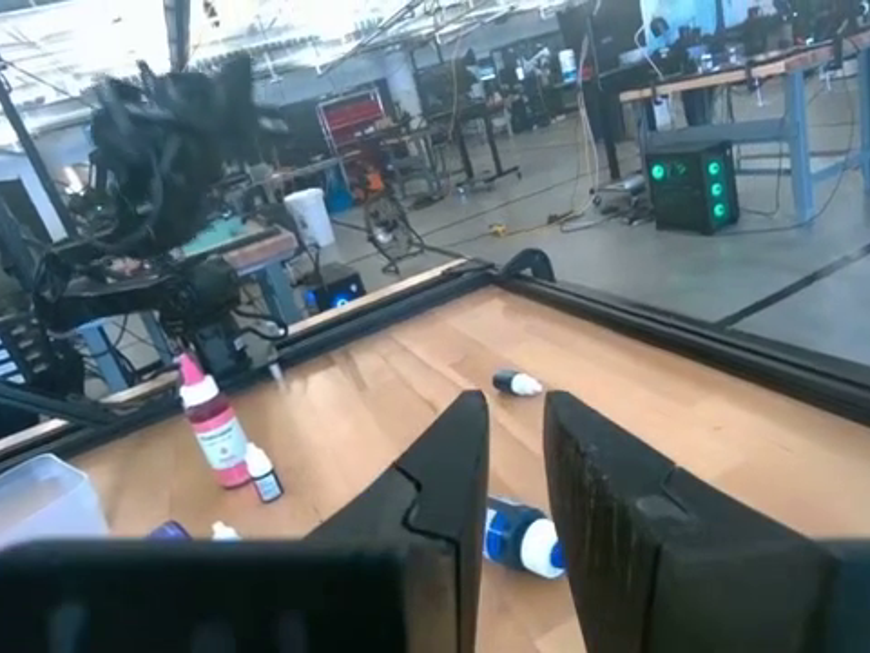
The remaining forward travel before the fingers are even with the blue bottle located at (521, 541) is 15.5 centimetres.
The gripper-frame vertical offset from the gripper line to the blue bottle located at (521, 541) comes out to 15.8 centimetres down.
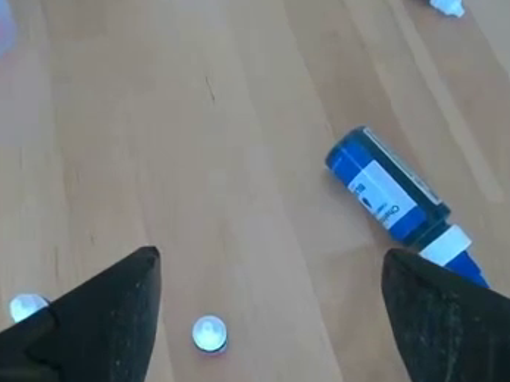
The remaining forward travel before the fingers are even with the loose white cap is 11.5 centimetres.
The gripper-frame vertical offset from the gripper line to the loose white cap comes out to 9.7 centimetres down.
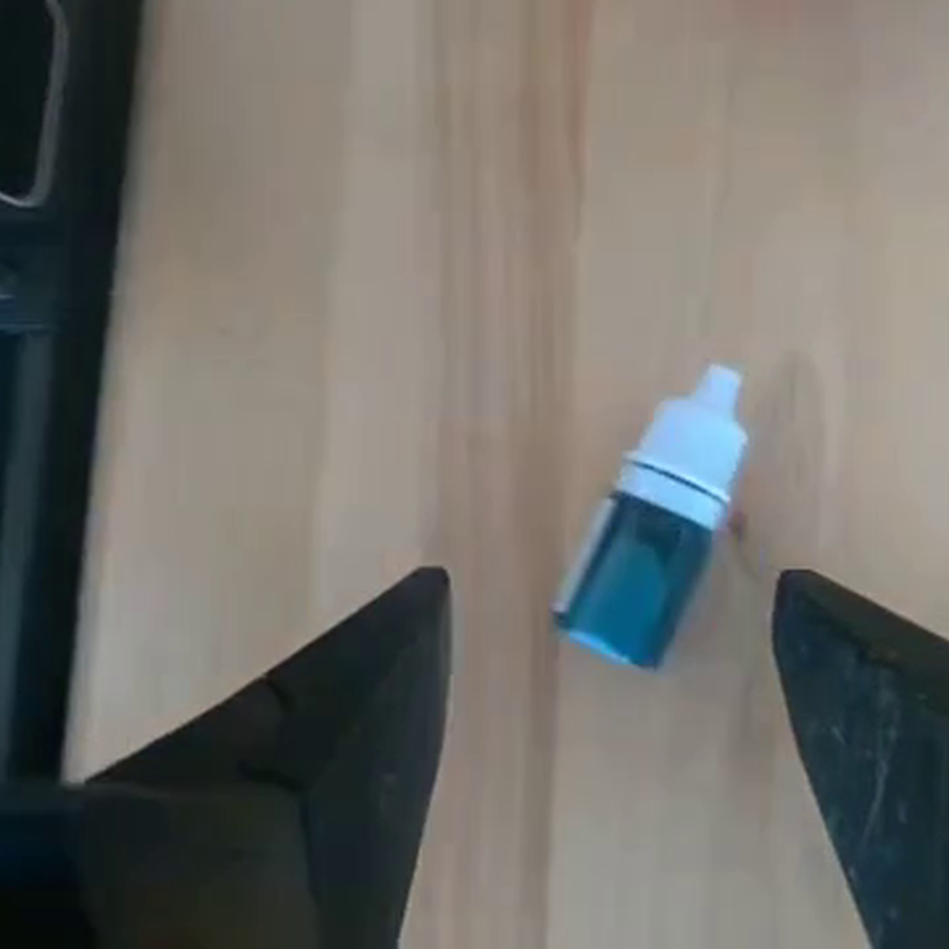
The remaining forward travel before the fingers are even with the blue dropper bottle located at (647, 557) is 2.0 centimetres.
